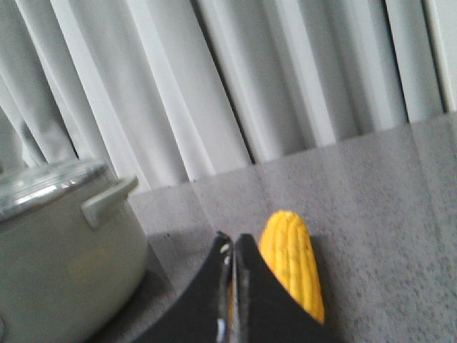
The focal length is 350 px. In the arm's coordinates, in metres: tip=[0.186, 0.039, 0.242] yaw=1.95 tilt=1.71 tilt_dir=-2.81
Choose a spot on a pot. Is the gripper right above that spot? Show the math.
Pot: at (63, 264)
Where the gripper would land: below the picture
Error right in the picture ≈ -0.171 m
Error up in the picture ≈ 0.177 m
Picture right, in the arm's axes = (cos(yaw), sin(yaw)) = (cos(1.95), sin(1.95)) = (-0.370, 0.929)
Picture up, in the arm's axes = (-sin(yaw), cos(yaw)) = (-0.929, -0.370)
Move = error right × picture right + error up × picture up = -0.171 × (-0.370, 0.929) + 0.177 × (-0.929, -0.370) = (-0.101, -0.224) m
Target = tip + move = (0.186, 0.039) + (-0.101, -0.224) = (0.085, -0.185) m
Distance to move = √((-0.101)² + (-0.224)²) = 0.246 m
Lined up (within 0.02 m)? 0.246 ≥ 0.02, so no
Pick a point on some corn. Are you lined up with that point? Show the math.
Corn: at (292, 260)
Where the gripper would land: below the picture
Error right in the picture ≈ 0.018 m
Error up in the picture ≈ 0.133 m
Picture right, in the arm's axes = (cos(yaw), sin(yaw)) = (cos(1.95), sin(1.95)) = (-0.370, 0.929)
Picture up, in the arm's axes = (-sin(yaw), cos(yaw)) = (-0.929, -0.370)
Move = error right × picture right + error up × picture up = 0.018 × (-0.370, 0.929) + 0.133 × (-0.929, -0.370) = (-0.130, -0.032) m
Target = tip + move = (0.186, 0.039) + (-0.130, -0.032) = (0.056, 0.007) m
Distance to move = √((-0.130)² + (-0.032)²) = 0.134 m
Lined up (within 0.02 m)? 0.134 ≥ 0.02, so no
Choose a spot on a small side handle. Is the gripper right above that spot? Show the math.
Small side handle: at (106, 199)
Where the gripper would land: below the picture
Error right in the picture ≈ -0.125 m
Error up in the picture ≈ 0.209 m
Picture right, in the arm's axes = (cos(yaw), sin(yaw)) = (cos(1.95), sin(1.95)) = (-0.370, 0.929)
Picture up, in the arm's axes = (-sin(yaw), cos(yaw)) = (-0.929, -0.370)
Move = error right × picture right + error up × picture up = -0.125 × (-0.370, 0.929) + 0.209 × (-0.929, -0.370) = (-0.148, -0.193) m
Target = tip + move = (0.186, 0.039) + (-0.148, -0.193) = (0.038, -0.154) m
Distance to move = √((-0.148)² + (-0.193)²) = 0.243 m
Lined up (within 0.02 m)? 0.243 ≥ 0.02, so no
